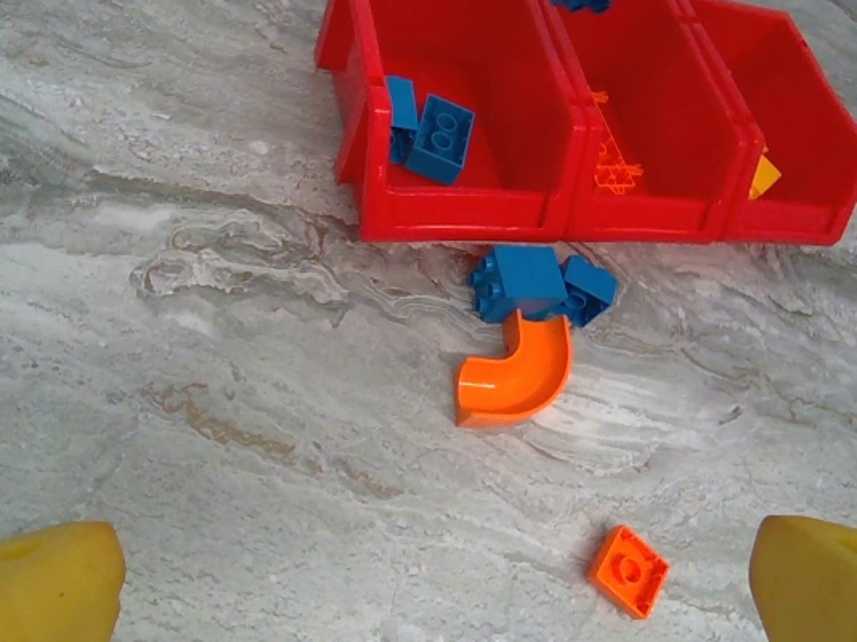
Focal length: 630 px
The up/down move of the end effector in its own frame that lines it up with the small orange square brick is 173 millimeters down.
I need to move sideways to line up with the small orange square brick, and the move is 96 millimeters right.
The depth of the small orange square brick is 308 millimeters.
